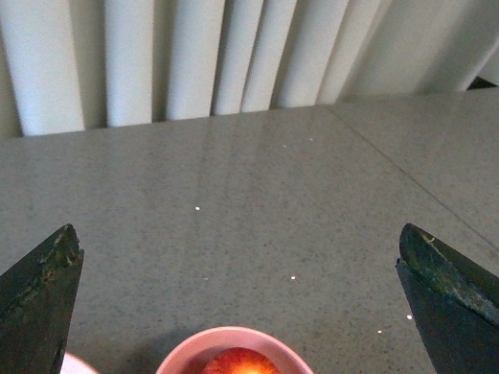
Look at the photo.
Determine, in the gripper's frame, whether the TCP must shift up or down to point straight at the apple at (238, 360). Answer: down
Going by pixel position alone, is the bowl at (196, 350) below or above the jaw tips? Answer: below
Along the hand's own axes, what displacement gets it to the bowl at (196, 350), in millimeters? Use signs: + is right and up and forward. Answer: -10, -214, +101
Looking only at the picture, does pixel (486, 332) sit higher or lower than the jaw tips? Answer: lower
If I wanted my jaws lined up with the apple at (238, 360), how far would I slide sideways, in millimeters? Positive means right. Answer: +21
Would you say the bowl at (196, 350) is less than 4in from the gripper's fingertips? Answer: no
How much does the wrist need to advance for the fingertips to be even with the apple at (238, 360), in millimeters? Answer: 86
